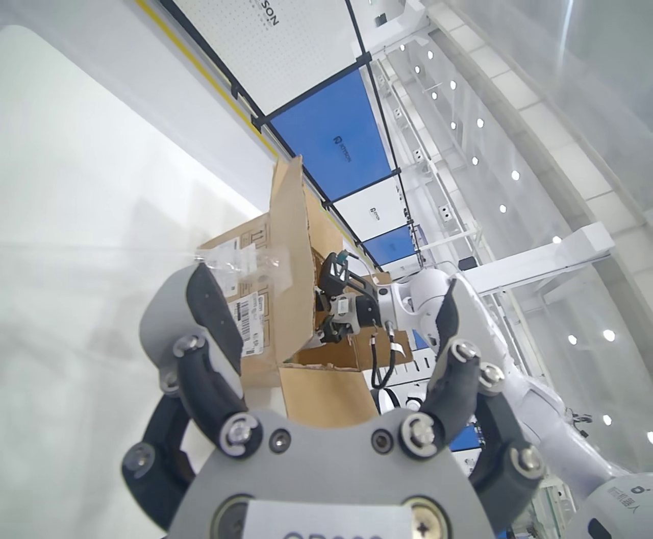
Operator: please estimate depth for the point at 267,110
Use m.
Robot: 2.20
Operator: please estimate depth for the point at 258,36
Use m.
Robot: 1.69
Operator: please estimate depth for the point at 174,107
Use m.
Robot: 1.39
Operator: please estimate depth for the point at 442,141
Use m.
Robot: 7.70
Operator: please estimate depth for the point at 363,244
Use m.
Robot: 4.64
